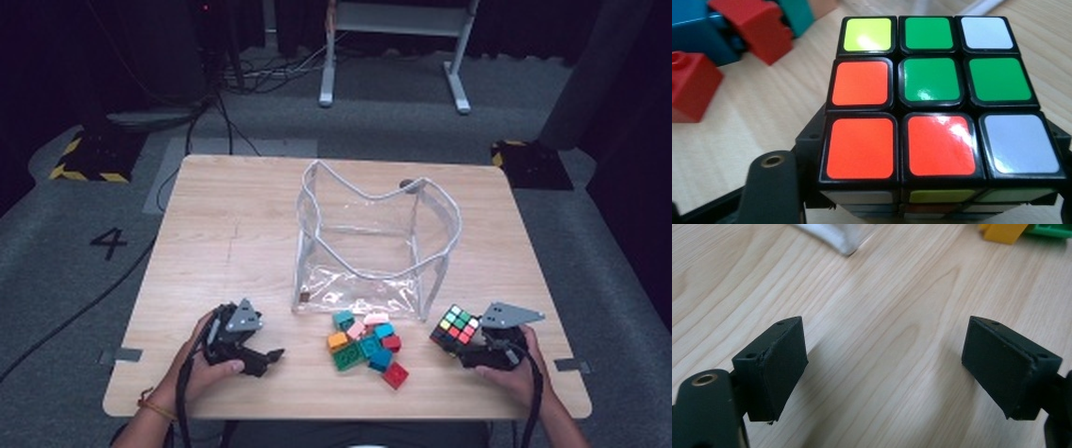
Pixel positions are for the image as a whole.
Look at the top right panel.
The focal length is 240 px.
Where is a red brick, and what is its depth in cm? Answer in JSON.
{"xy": [687, 86], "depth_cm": 11.7}
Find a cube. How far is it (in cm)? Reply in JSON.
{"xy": [930, 93], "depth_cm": 6.6}
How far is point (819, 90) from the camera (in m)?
0.13
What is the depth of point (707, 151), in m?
0.12
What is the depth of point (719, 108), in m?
0.13
